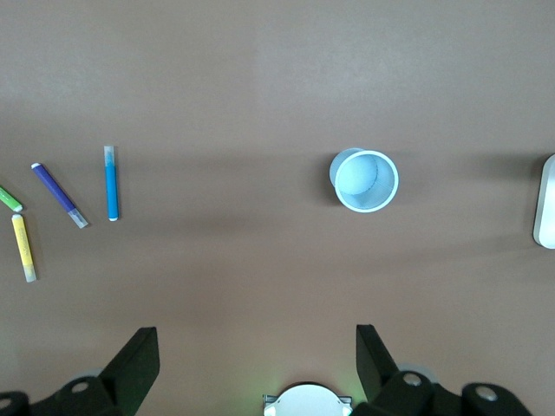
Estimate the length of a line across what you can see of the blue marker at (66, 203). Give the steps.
Physical span: about 13.1 cm
Edges: (34, 163), (84, 225)
Apparent span = sqrt((84 - 34)^2 + (225 - 163)^2) = 80 px
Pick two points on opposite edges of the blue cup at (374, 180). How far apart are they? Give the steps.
Physical span: about 9.5 cm
Edges: (331, 180), (398, 180)
Apparent span = 398 - 331 = 67 px
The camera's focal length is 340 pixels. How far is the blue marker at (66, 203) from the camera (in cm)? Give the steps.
Distance = focal length * physical span / apparent span = 340 * 13.1 / 80 = 55.7 cm
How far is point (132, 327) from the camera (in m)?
0.670
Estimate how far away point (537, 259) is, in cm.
60.8
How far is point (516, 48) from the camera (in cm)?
50.9
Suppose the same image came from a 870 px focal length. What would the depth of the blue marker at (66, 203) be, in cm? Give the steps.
Distance = focal length * physical span / apparent span = 870 * 13.1 / 80 = 142.5 cm
